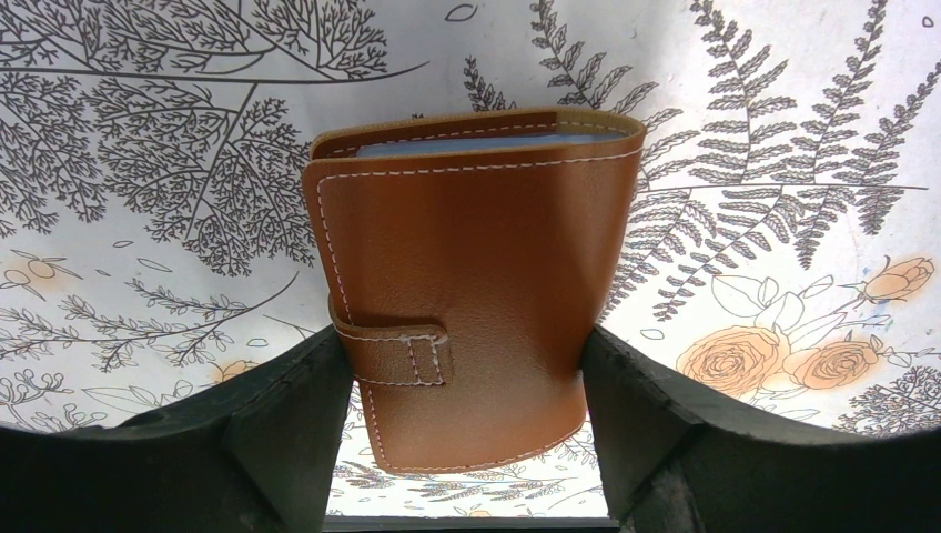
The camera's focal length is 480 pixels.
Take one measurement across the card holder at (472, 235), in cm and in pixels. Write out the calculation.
Real size ≈ 7.2 cm
Edges: (330, 306), (611, 278)
Size in the image = √((611 - 330)² + (306 - 278)²) = 282 px
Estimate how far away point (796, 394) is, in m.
0.184
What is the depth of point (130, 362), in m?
0.164
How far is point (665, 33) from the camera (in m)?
0.105
